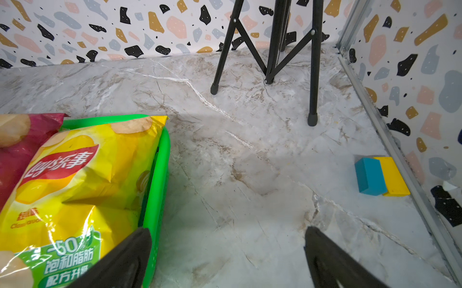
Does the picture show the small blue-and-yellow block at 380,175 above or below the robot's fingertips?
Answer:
above
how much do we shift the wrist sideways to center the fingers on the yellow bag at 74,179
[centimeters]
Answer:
left by 14.2
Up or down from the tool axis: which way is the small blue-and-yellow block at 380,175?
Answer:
down
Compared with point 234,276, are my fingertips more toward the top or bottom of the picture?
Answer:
top
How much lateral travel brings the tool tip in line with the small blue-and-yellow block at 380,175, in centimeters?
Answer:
right by 23.5
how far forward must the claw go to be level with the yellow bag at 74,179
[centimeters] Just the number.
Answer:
5.5
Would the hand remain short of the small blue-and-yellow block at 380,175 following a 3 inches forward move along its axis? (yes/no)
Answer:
yes
